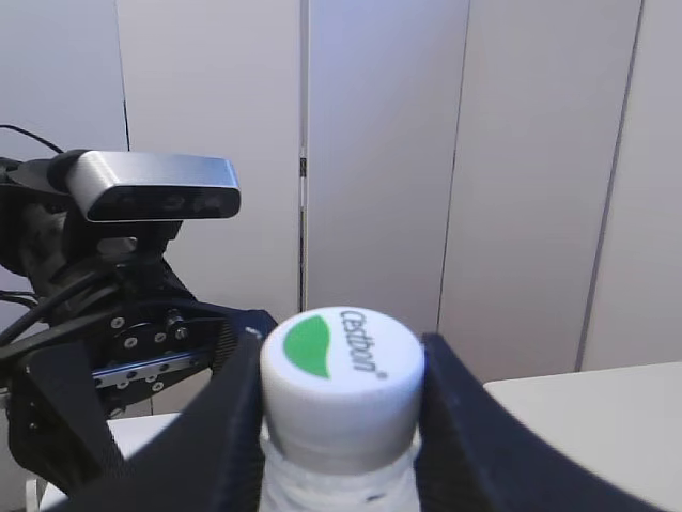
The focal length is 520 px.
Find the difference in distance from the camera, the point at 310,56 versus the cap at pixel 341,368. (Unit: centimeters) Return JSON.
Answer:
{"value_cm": 115}
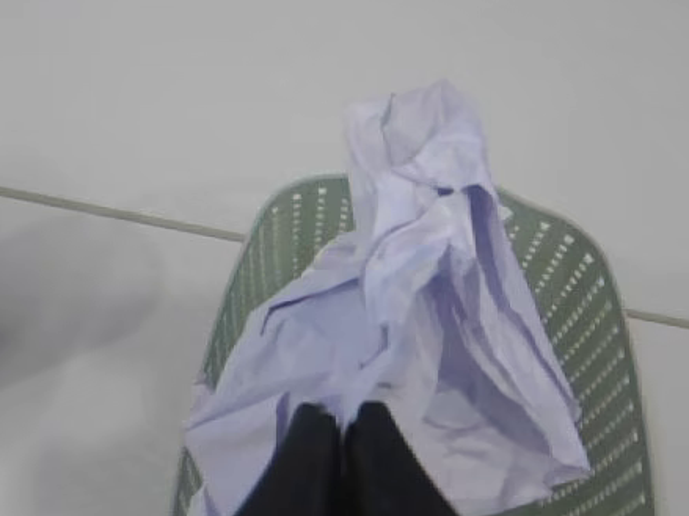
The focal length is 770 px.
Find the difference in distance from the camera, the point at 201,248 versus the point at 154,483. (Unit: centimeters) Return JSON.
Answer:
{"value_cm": 8}
